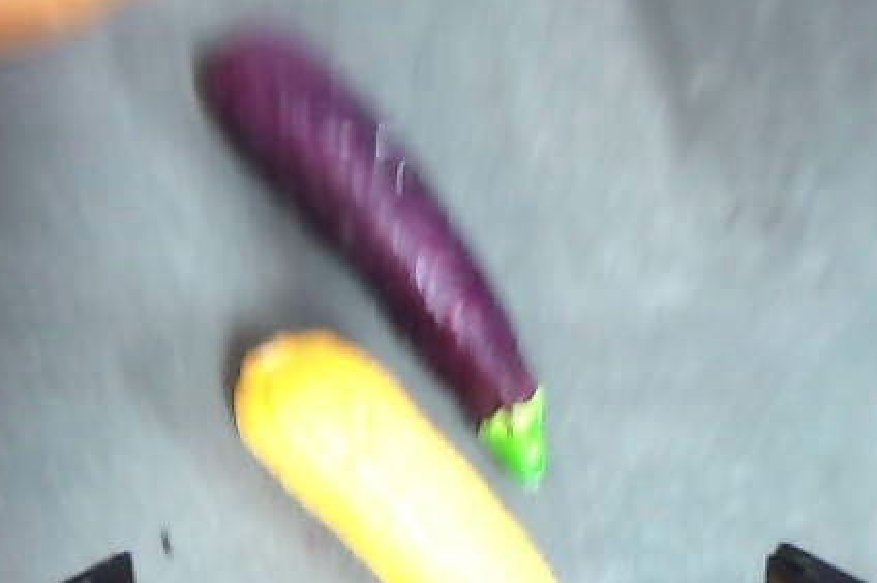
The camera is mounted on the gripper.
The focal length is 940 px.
The eggplant at (377,222) — how long is it? No need to be exact. Tell me briefly. Answer: Along its longest axis, the eggplant at (377,222) measures 15 centimeters.
For the eggplant at (377,222), is its width over 8 centimeters? Write 1 for yes and 0 for no. Answer: 0
What's the camera depth reading for the eggplant at (377,222)? No need to be exact. Tell me briefly. Answer: In this image, the depth of the eggplant at (377,222) is roughly 28 centimeters.
From where this photo was taken, how far away is the corn at (398,497)? No need to be exact. Tell me briefly. Answer: From the lens, the corn at (398,497) is about 26 centimeters away.
What's the as-the-crow-flies distance from the eggplant at (377,222) to the corn at (398,497)? No need to be exact. Tell me briefly. Answer: The eggplant at (377,222) and the corn at (398,497) sit about 8 centimeters from each other.
